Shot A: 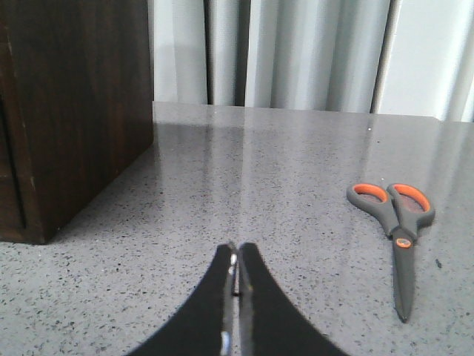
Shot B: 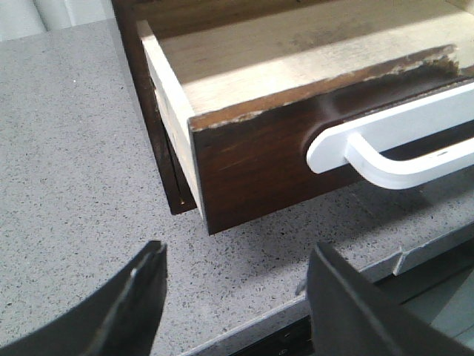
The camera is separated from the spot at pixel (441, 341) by 2.6 inches.
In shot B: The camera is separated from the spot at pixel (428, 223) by 13.2 inches.
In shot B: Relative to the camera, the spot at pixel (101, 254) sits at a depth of 12.9 inches.
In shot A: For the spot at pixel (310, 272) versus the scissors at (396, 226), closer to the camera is the spot at pixel (310, 272).
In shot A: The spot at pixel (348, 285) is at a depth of 9.7 inches.
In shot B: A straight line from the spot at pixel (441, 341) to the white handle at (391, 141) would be 5.9 inches long.
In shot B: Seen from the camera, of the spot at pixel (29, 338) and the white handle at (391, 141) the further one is the white handle at (391, 141).
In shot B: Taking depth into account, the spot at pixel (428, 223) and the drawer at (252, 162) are 9.3 inches apart.
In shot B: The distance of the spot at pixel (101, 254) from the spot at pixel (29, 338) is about 11.1 inches.
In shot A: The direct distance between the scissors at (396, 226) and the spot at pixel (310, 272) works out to 3.8 inches.
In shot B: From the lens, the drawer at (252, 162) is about 7.0 inches away.
